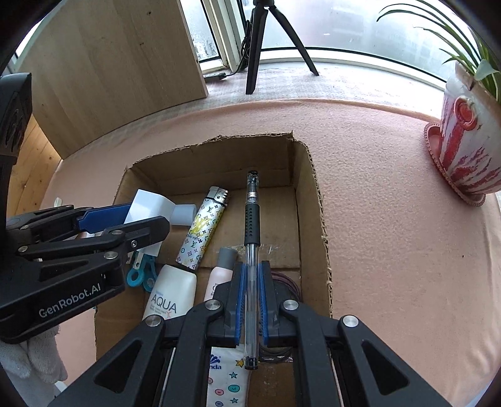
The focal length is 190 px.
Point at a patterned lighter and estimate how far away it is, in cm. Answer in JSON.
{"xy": [204, 232], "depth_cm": 16.6}
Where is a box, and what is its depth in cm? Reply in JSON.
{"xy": [313, 200], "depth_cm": 12.0}
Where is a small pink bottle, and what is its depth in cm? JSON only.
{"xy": [219, 272], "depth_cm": 14.5}
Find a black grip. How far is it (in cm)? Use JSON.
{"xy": [252, 225], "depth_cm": 12.3}
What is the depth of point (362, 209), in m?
0.169
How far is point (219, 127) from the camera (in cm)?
25.1
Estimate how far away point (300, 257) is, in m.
0.156
